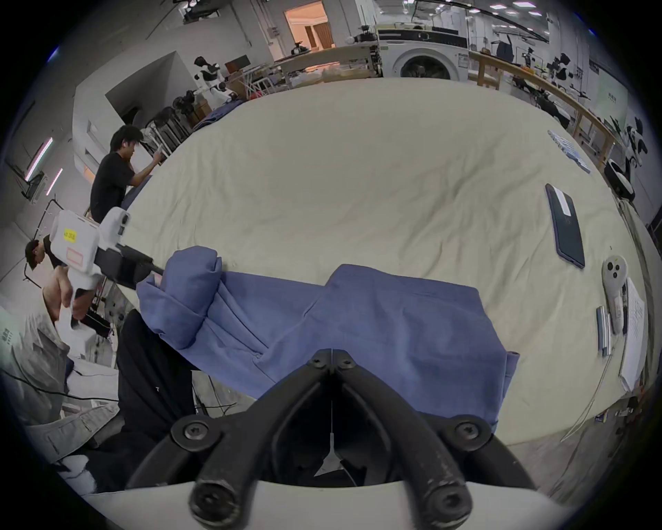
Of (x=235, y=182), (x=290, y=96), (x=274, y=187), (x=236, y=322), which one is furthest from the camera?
(x=290, y=96)

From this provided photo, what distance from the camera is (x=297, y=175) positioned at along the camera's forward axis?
1.104 feet

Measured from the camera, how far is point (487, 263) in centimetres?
18.6

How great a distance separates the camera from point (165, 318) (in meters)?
0.190

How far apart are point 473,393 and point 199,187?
2.171ft

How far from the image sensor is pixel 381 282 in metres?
0.205

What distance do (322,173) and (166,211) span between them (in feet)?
1.556

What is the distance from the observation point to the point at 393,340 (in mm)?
172

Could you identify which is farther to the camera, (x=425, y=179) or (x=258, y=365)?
(x=425, y=179)

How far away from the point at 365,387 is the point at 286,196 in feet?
1.028

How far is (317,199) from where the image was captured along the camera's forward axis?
296 millimetres

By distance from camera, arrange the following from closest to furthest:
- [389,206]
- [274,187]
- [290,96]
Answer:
[389,206] < [274,187] < [290,96]

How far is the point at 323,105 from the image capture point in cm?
49.1

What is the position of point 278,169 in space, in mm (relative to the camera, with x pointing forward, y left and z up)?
(361, 108, 195)

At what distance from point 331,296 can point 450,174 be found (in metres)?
0.268

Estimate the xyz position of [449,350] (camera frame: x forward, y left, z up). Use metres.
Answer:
(0.156, -0.114, -0.081)

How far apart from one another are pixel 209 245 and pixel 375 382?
1.154ft

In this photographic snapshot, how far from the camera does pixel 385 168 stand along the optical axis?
0.292m

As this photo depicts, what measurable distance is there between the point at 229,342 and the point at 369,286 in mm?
181

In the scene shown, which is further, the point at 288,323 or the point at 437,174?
the point at 437,174

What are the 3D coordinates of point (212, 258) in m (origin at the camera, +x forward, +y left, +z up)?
(0.242, 0.165, 0.010)

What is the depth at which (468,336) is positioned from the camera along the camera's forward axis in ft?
0.512

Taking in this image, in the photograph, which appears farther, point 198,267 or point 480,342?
point 198,267
